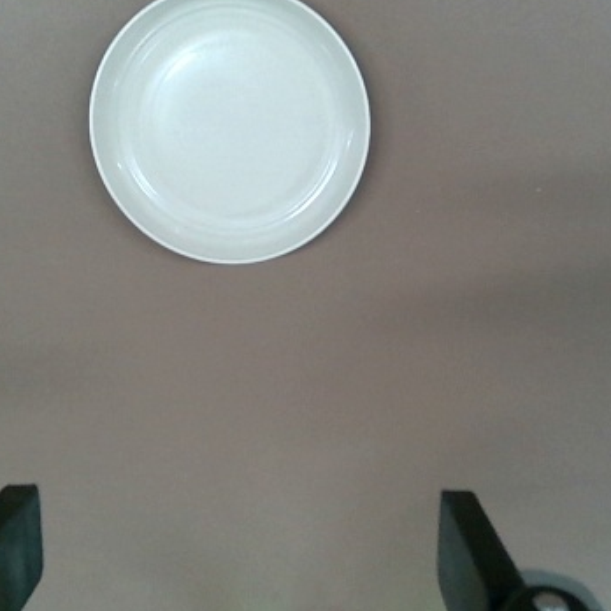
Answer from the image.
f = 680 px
Question: What would it take, sideways and vertically, for the arm to point at the beige plate near <232, 123> (centimeters)? Use signs: + is right and up.
Answer: -2.8, 11.8

Question: Project the fingertip-to-beige plate near <232, 123> vector onto the approach axis: how long is it (centimeters)?
Answer: 35.1

